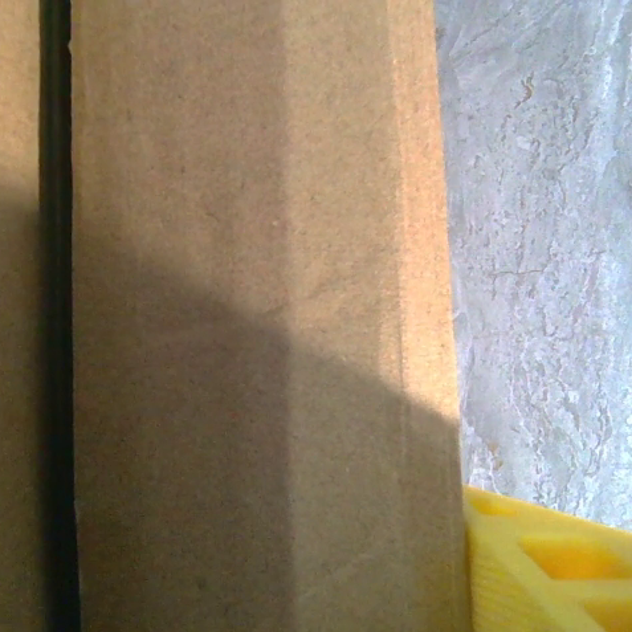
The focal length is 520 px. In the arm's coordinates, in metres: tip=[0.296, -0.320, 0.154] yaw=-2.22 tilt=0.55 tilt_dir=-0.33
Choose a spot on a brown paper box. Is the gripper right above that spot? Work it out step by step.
Brown paper box: at (266, 414)
Spot straight below the gripper: (258, 514)
Gap right in the image ≈ 0.006 m
Gap up in the image ≈ 0.021 m
Image right, in the arm's axes = (cos(yaw), sin(yaw)) = (cos(-2.22), sin(-2.22)) = (-0.605, -0.797)
Image up, in the arm's axes = (-sin(yaw), cos(yaw)) = (0.797, -0.605)
Move = gap right × image right + gap up × image up = 0.006 × (-0.605, -0.797) + 0.021 × (0.797, -0.605) = (0.013, -0.017) m
New position = tip + move = (0.296, -0.320) + (0.013, -0.017) = (0.309, -0.337) m
Length of the move = √(0.013² + (-0.017)²) = 0.021 m
Lined up (within 0.02 m)? 0.021 ≥ 0.02, so no
